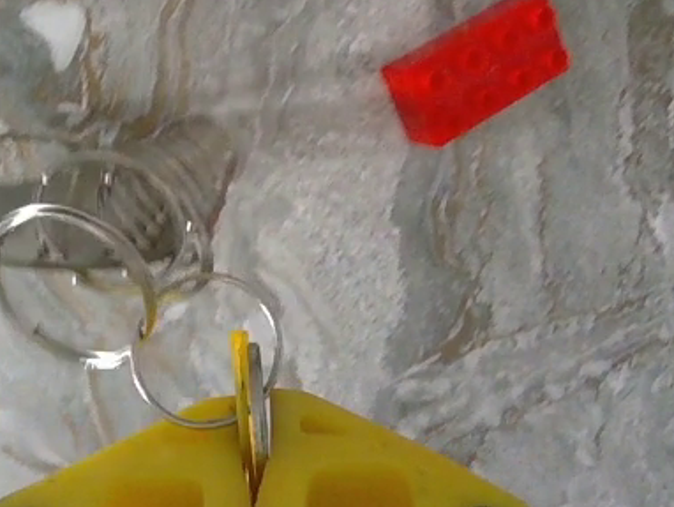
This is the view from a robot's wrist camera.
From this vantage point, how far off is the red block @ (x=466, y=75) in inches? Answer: About 9.4 inches.
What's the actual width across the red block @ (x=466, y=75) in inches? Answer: About 1.3 inches.
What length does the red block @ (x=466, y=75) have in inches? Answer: About 2.5 inches.
